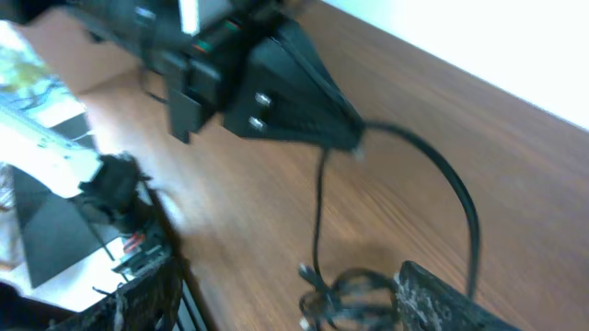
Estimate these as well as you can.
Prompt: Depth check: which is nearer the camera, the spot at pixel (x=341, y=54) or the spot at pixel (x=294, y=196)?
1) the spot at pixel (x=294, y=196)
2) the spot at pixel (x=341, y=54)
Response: 1)

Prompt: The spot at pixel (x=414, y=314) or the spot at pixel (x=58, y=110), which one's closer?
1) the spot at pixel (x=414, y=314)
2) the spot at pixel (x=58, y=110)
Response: 1)

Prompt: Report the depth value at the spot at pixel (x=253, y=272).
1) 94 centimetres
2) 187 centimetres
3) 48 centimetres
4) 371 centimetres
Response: 3)

